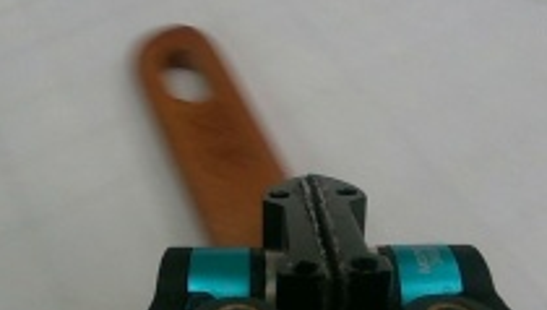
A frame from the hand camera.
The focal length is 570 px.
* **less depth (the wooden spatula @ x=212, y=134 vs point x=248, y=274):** point x=248, y=274
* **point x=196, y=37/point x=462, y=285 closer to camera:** point x=462, y=285
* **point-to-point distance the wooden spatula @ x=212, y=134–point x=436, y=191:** 58 millimeters
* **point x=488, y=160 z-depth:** 148 millimeters
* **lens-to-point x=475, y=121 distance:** 156 millimeters
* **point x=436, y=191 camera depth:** 142 millimeters
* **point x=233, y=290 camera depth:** 77 millimeters
